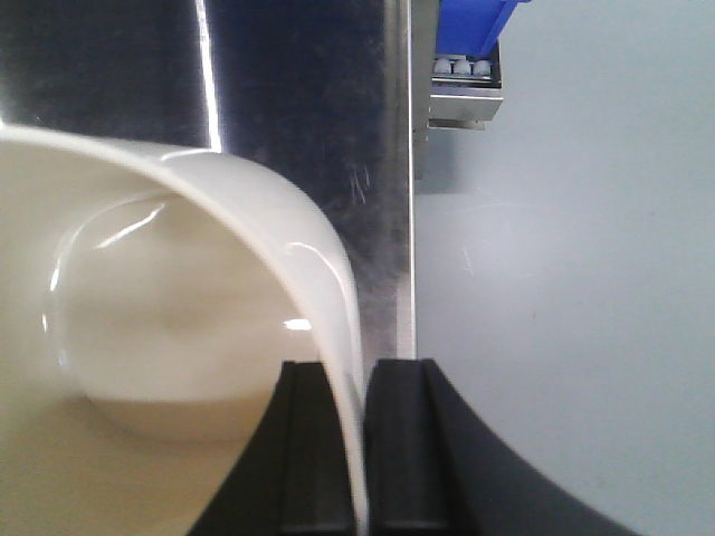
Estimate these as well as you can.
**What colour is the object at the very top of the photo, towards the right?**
It is blue.

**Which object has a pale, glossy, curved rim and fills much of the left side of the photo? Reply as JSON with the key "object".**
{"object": "bowl or cup"}

**Check whether the distance from the camera to the surface at (91,229) is below 38 centimetres. (Y/N)**
Y.

**How far back from the lens is the surface at (393,79)? (in centimeters) Answer in a sentence.**
Relative to the camera, the surface at (393,79) sits at a depth of 32.5 centimetres.

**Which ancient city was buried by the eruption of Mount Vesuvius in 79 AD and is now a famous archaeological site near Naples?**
The city was Pompeii.

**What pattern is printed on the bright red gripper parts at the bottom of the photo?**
They're black, with no printed pattern visible.

**Looking at this photo, what's the depth of the spot near (463,66)? (in centimeters) Answer in a sentence.**
From the viewpoint of this photo, the spot near (463,66) is 99.3 centimetres away.

**Could you check if the surface at (258,433) is closer to the camera than 20 centimetres? (Y/N)**
Y.

